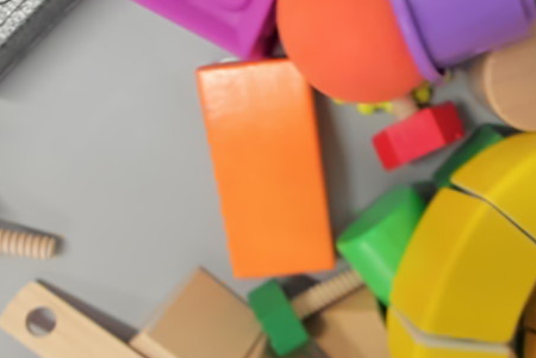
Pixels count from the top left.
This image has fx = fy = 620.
Operator: longest dimension the red brick at (419,137)
Robot: around 3.5cm
Operator: Give an estimate of the distance between the sliced yellow banana at (480,269) and the threaded dowel at (17,240).
Robot: Around 20.0cm, point to point.
Operator: Could you tell me the width of the red brick at (419,137)?
Robot: Best guess: 1.6cm.
Operator: Which is nearer to us in this shot, the green cube at (379,238) or the orange ball at (337,29)?
Robot: The orange ball is the nearer one.
Operator: Report the depth value at the red brick at (419,137).
Robot: The red brick at (419,137) sits about 23.6cm away.
